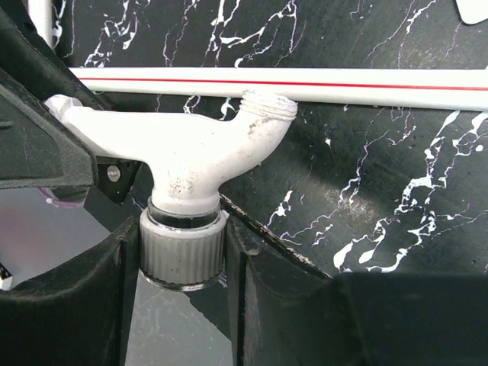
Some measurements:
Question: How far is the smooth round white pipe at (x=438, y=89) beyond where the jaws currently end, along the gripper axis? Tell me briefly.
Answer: 3.9 in ahead.

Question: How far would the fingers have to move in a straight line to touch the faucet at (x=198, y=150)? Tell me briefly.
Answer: 1.7 in from the fingertips.

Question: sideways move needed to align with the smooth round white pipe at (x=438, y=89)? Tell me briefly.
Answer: 6.4 in right, more or less.

